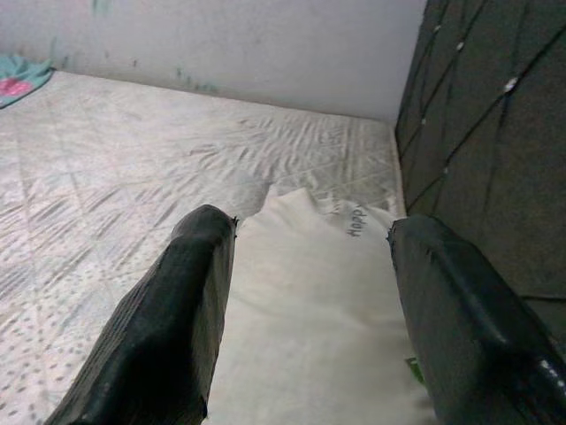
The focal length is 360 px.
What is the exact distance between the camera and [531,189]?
325mm

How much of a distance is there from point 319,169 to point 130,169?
1.539 ft

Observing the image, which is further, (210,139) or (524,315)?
(210,139)

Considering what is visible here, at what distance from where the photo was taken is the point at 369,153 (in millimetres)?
1035

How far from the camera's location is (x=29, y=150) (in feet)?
2.979

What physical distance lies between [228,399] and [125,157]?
774 millimetres

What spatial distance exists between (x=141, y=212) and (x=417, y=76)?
78.7cm

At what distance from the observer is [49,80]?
133.3cm

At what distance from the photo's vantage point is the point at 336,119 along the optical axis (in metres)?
1.209

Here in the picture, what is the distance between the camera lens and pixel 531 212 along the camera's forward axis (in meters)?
0.318

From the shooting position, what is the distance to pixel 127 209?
745 millimetres

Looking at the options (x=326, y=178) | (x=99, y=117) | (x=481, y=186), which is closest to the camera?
(x=481, y=186)

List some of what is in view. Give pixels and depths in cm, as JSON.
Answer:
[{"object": "pillow", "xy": [309, 302], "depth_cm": 38.3}]

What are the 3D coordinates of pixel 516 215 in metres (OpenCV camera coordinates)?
(0.219, 0.007, 0.342)

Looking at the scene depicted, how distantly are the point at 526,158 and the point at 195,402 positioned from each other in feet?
1.243

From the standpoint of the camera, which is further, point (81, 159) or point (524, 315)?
point (81, 159)

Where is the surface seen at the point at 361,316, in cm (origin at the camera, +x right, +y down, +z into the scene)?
(8.1, 11.3, 37.9)

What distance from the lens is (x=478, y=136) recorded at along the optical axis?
0.469 metres
